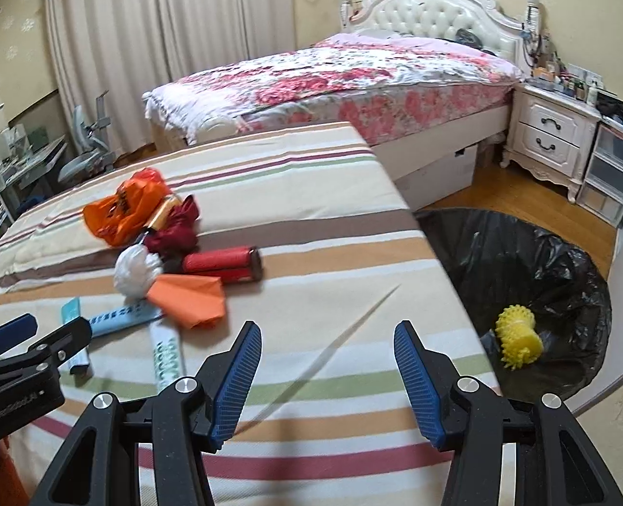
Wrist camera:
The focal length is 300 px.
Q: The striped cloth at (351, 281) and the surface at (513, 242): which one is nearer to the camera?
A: The striped cloth at (351, 281).
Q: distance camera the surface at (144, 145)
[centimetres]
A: Roughly 241.6 centimetres.
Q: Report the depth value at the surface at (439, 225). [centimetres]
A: Roughly 34.3 centimetres.
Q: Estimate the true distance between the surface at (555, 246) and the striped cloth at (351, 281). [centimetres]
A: Roughly 28.8 centimetres.
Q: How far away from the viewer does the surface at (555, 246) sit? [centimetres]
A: Roughly 27.3 centimetres.
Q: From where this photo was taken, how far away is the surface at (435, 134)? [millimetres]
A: Roughly 1008 millimetres.
